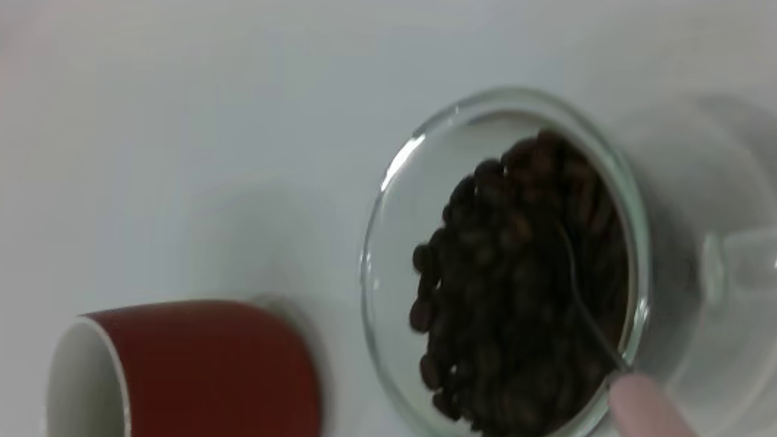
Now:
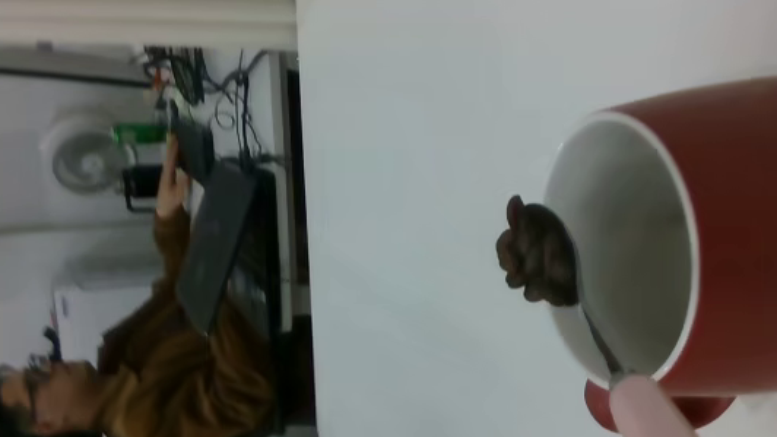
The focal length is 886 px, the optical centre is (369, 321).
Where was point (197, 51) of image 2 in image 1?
out of view
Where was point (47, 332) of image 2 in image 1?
out of view
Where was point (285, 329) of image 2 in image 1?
out of view
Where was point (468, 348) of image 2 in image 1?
out of view
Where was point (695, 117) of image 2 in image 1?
[138, 326]
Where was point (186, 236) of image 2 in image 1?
out of view
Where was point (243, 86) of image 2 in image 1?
out of view
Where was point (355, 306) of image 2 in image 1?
out of view
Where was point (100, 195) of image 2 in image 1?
out of view
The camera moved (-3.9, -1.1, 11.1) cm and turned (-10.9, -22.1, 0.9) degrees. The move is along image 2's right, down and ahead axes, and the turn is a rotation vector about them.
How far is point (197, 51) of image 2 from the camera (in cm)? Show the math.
In image 1: out of view, so can't triangulate
Depth ≈ 172.6 cm
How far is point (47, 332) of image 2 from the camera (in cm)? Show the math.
In image 1: out of view, so can't triangulate
Depth ≈ 298.6 cm
